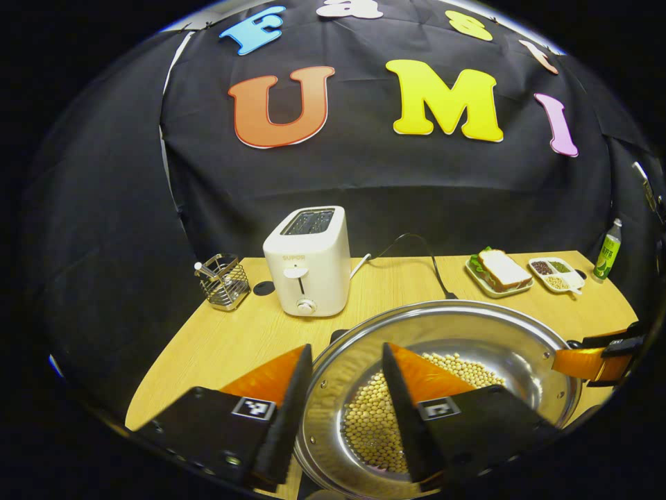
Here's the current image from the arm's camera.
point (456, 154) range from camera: 47.4 cm
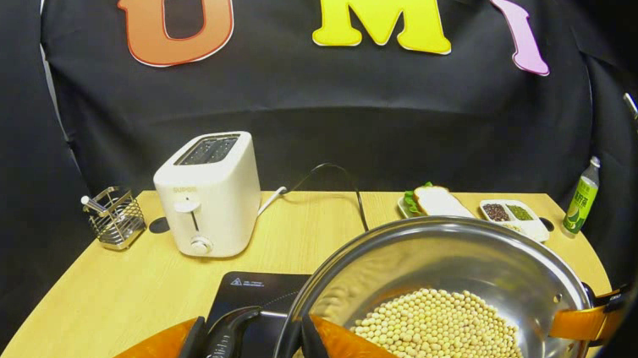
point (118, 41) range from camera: 42.6 cm
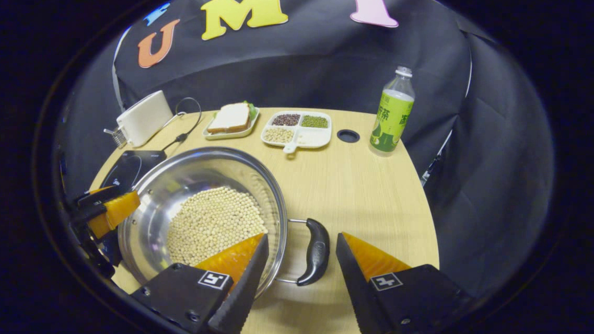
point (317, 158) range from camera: 33.8 cm
